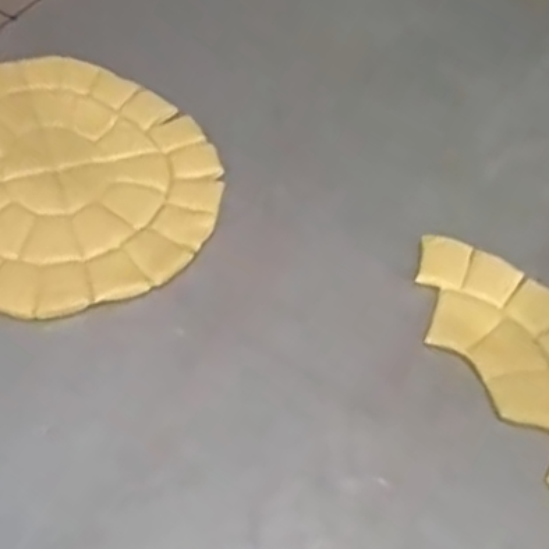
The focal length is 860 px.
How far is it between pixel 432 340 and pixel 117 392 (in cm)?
25.0

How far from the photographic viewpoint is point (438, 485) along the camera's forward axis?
639mm

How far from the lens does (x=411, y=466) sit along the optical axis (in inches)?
25.34

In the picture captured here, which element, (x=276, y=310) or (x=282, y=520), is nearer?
(x=282, y=520)

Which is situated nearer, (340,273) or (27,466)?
(27,466)

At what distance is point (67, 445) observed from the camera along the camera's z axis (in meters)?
0.636

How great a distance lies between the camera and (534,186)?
822mm

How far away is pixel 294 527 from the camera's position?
607 mm

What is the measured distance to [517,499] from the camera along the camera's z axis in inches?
25.17

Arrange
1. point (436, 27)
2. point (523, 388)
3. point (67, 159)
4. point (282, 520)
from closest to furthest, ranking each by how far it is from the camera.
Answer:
1. point (282, 520)
2. point (523, 388)
3. point (67, 159)
4. point (436, 27)

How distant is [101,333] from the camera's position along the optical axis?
27.22 inches

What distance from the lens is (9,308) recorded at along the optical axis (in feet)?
2.260

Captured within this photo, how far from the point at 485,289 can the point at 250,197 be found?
0.220 meters

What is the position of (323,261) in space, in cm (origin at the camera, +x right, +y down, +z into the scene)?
(4.2, -1.2, 73.9)

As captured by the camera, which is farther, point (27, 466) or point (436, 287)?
point (436, 287)

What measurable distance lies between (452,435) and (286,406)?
126mm

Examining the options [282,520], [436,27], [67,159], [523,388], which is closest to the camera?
[282,520]

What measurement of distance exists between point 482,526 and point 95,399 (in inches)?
11.66

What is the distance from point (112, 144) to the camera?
31.71 inches

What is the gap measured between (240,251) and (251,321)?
72mm

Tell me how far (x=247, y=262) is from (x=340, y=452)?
0.591 feet

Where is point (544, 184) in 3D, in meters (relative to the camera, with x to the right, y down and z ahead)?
(0.257, -0.086, 0.824)

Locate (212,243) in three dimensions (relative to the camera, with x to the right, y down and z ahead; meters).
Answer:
(-0.053, -0.027, 0.744)
